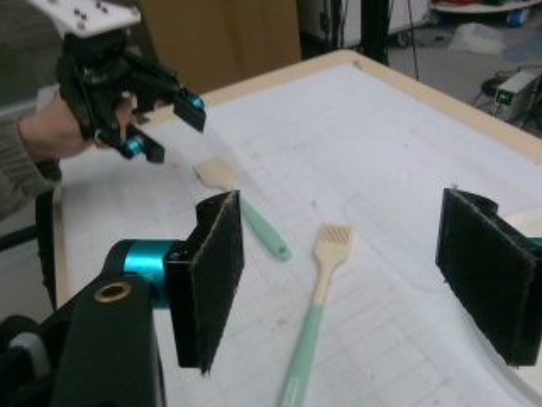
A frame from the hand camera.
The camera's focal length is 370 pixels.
the spot at pixel [5, 163] vs the spot at pixel [315, 22], which is further away
Answer:
That's the spot at pixel [315, 22].
Work out how far the spot at pixel [304, 389] is from the camera's viewpoint. A rough figure will do.
Answer:
It's 26 centimetres away.
distance camera the spot at pixel [446, 143]
A rough figure will do.
Answer:
The depth is 45 centimetres.
In this picture, how far from the camera is the spot at pixel [381, 333]? A rough figure will do.
Answer:
Maybe 28 centimetres.
how far away is the spot at pixel [209, 55] from the spot at pixel [492, 112]
A rough figure will do.
Answer:
Just about 139 centimetres.
